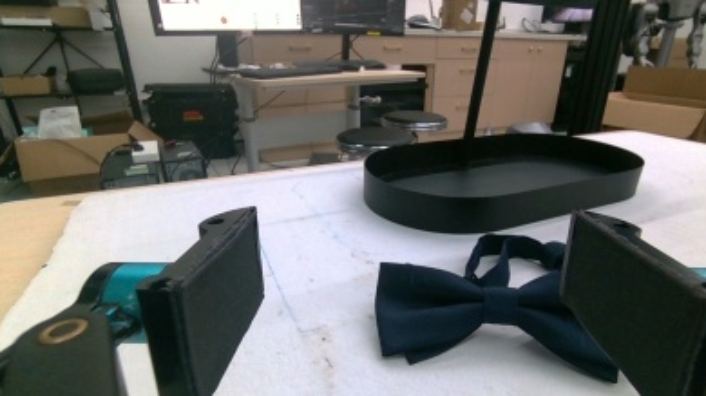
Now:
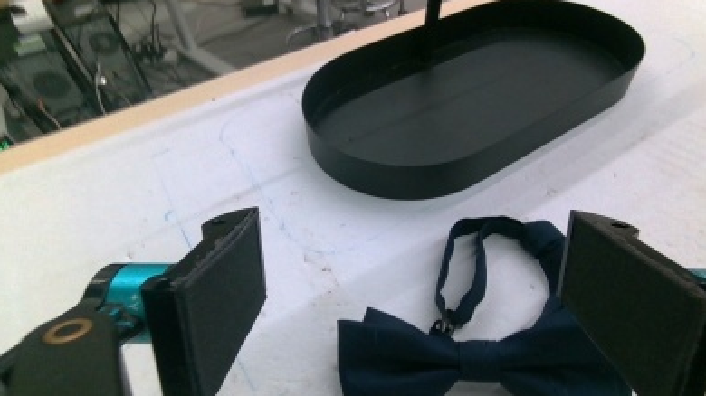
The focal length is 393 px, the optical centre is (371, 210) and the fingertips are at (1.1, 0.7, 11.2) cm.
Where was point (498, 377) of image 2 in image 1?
[516, 311]
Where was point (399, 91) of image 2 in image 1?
[441, 177]
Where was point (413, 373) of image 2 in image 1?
[443, 305]
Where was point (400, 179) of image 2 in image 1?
[436, 210]
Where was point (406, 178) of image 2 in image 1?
[441, 209]
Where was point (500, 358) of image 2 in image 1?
[519, 296]
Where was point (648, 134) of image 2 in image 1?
[656, 218]
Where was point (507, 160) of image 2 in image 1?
[530, 218]
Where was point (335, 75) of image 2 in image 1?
[390, 163]
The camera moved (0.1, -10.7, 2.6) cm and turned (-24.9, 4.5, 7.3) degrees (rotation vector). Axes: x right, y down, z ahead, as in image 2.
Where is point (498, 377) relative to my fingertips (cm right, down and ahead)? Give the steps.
Match in image 1: (516, 311)
Lens distortion: small
With the camera's turn undone = (516, 311) rotated by (24.9, -4.5, -7.3) degrees = (481, 120)
Shift in y = 120 − 377 = -257 px
Pixels from centre = 120 − 210 = -90 px
Depth = (focal length × move down − pixels from centre × move ahead) / shift = (393 × (-10.7) − (-90) × 2.6) / (-257) = (-4205.1 − (-234)) / (-257) = -3971.1 / (-257) = 15.5 cm
Right of the camera = (x − centre x) × depth / focal length = (498 − 371) × 15.5 / 393 = 5.0 cm
Down from the camera = (y − centre y) × depth / focal length = (377 − 210) × 15.5 / 393 = 6.6 cm
From the fingertips = (right, down, depth) − fingertips = (5.0, 6.6, 15.5) − (1.1, 0.7, 11.2) = (3.9, 5.9, 4.3) cm
Would the fingertips close on that exact spot? no
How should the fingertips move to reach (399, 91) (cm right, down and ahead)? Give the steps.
Match in image 1: (441, 177)
Lens distortion: small
With the camera's turn undone = (441, 177) rotated by (24.9, -4.5, -7.3) degrees = (400, -21)
Shift in y = -21 − 91 = -112 px
Pixels from centre = -21 − 210 = -231 px
Depth = (focal length × move down − pixels from centre × move ahead) / shift = (393 × (-10.7) − (-231) × 2.6) / (-112) = (-4205.1 − (-600.6)) / (-112) = -3604.5 / (-112) = 32.2 cm
Right of the camera = (x − centre x) × depth / focal length = (399 − 371) × 32.2 / 393 = 2.3 cm
Down from the camera = (y − centre y) × depth / focal length = (91 − 210) × 32.2 / 393 = -9.8 cm
From the fingertips = (right, down, depth) − fingertips = (2.3, -9.8, 32.2) − (1.1, 0.7, 11.2) = (1.2, -10.5, 21.0) cm
Would the fingertips close on that exact spot? no
